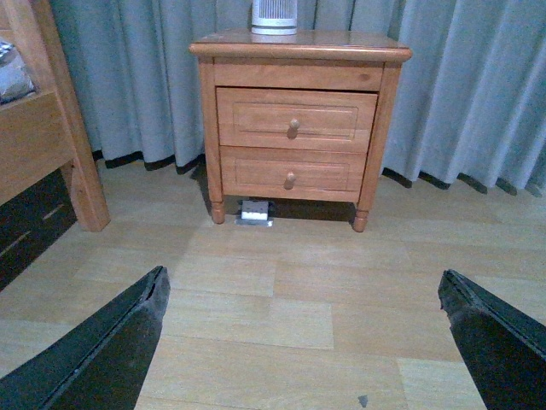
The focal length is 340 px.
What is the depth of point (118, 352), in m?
0.075
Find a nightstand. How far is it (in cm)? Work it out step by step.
Position in the image: (299, 106)
Edges: (204, 123), (386, 133)
Size in pixels = √((386 - 204)² + (133 - 123)²) = 182 px
Real size ≈ 42.9 cm
Distance = focal length × real size / size in pixels = 340 × 42.9 / 182 = 80.1 cm
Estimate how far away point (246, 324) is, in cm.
70.5
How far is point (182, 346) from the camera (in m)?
0.655
